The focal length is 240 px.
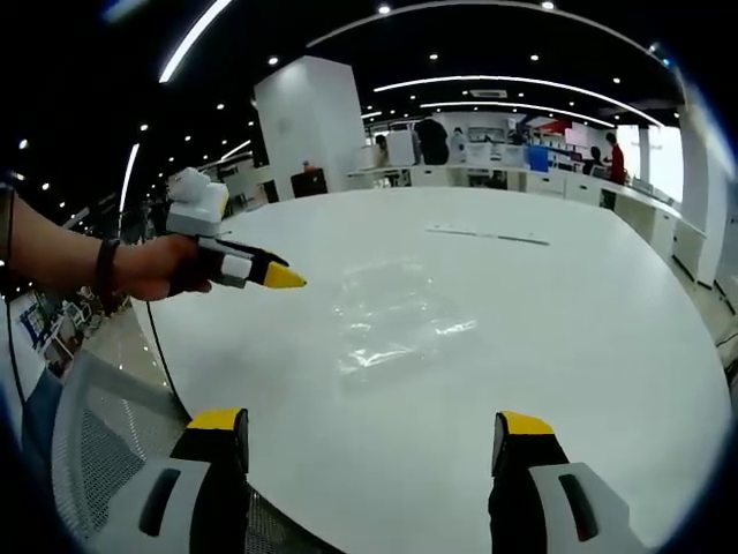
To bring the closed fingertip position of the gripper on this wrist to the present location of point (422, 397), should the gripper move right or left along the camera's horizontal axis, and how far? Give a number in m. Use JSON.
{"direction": "right", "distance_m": 0.038}

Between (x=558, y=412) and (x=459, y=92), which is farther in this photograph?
(x=459, y=92)

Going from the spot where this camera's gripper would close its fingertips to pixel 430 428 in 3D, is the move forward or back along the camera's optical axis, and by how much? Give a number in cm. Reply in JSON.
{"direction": "forward", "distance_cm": 5.4}

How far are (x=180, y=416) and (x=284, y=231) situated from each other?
0.69 meters

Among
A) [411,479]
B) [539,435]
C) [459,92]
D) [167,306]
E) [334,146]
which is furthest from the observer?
[459,92]

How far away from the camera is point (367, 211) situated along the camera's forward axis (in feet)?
2.62

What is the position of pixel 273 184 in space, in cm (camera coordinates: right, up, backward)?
(-132.6, 152.7, -295.5)

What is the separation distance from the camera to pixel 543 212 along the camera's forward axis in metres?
0.59

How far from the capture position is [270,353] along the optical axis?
0.29m

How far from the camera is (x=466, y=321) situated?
0.935 ft

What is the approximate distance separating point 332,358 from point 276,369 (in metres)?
0.07

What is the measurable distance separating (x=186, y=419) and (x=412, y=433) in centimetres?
26.5

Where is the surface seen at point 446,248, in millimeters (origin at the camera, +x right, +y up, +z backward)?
(153, 90, -462)

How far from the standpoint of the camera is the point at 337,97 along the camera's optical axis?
2204 mm

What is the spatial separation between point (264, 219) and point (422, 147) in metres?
1.86

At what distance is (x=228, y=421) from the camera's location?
0.08 metres

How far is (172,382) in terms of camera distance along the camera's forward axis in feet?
0.85

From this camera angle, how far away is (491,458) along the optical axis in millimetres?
143

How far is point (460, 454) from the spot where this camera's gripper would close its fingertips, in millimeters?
99

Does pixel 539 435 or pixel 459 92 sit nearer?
pixel 539 435

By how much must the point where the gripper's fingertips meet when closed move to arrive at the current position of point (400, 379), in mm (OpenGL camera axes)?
(20, -30, -106)

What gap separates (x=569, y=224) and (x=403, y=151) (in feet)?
6.62

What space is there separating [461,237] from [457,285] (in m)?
0.20

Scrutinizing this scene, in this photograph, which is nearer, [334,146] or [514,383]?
[514,383]

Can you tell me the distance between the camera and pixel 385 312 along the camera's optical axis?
0.33 meters

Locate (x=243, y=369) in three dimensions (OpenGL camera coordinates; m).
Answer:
(-0.161, -0.097, -0.273)

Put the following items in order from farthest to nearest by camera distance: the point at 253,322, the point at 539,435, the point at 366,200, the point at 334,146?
the point at 334,146
the point at 366,200
the point at 253,322
the point at 539,435
